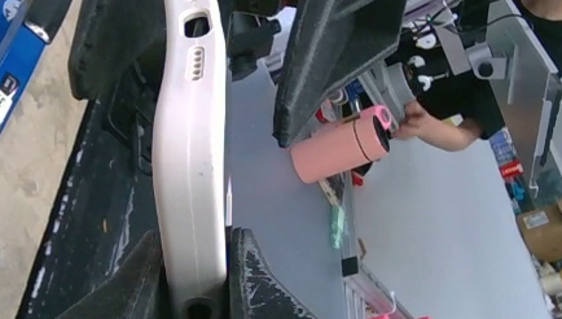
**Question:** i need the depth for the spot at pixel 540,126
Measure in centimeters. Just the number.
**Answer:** 77.9

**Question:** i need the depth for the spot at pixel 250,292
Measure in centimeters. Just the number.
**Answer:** 9.7

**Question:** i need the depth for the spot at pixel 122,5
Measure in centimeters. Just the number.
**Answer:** 16.0

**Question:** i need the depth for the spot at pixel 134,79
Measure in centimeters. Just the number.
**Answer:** 53.6

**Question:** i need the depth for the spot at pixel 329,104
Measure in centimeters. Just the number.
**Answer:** 112.6

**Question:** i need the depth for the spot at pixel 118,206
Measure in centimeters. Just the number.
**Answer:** 46.9

